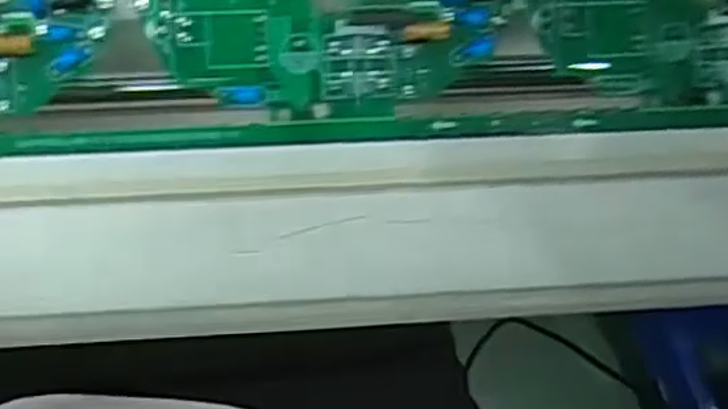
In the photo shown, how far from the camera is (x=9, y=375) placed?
0.39 meters

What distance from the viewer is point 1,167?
20.1 centimetres

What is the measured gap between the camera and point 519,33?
0.745 feet

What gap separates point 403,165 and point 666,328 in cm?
76.7

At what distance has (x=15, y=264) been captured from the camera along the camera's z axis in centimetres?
20.4

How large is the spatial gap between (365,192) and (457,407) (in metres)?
0.27

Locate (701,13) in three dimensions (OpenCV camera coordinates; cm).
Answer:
(9.1, -5.2, 23.7)

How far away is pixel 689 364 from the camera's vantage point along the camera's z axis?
91.8 cm

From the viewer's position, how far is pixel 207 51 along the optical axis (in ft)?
0.69

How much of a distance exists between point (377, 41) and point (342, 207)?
4.5cm

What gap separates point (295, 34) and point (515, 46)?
0.197 feet

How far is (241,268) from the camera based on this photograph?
210 mm

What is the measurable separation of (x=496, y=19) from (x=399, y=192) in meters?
0.05

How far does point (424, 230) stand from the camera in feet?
0.71

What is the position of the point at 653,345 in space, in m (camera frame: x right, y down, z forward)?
(0.302, 0.146, 0.944)

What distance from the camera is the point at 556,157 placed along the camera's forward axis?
227 mm

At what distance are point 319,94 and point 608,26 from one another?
0.264 feet

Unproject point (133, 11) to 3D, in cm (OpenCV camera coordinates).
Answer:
(-5.9, -5.0, 20.3)
